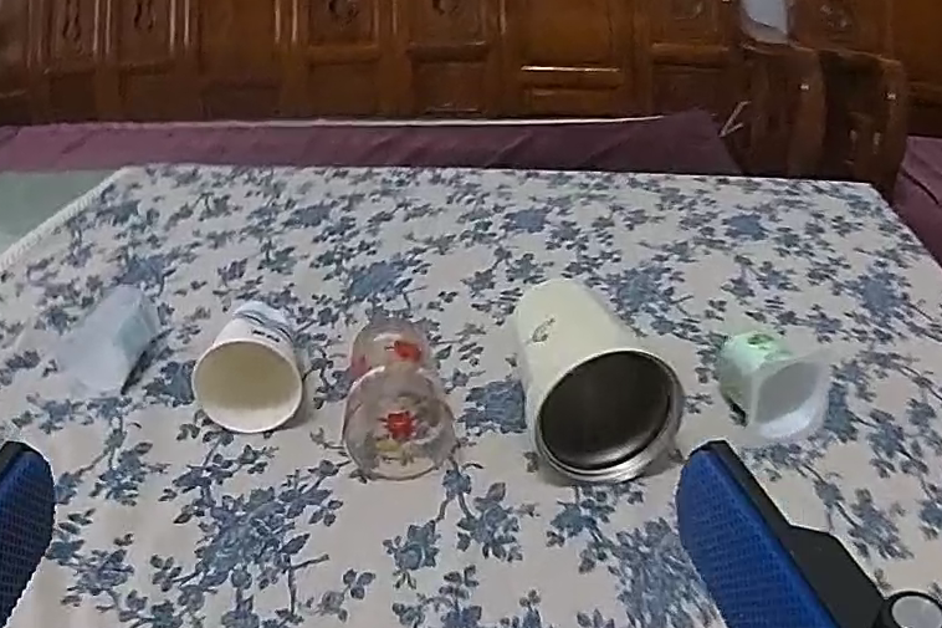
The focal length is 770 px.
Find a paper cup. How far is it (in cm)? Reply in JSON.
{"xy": [251, 384], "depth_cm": 49.8}
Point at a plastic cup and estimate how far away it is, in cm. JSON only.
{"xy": [112, 341], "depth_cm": 58.8}
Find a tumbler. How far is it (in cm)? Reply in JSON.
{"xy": [603, 397], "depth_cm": 44.5}
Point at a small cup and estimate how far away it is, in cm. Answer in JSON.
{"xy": [777, 384], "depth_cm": 42.2}
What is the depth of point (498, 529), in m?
0.404
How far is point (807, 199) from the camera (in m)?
0.769
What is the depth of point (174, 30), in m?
1.695
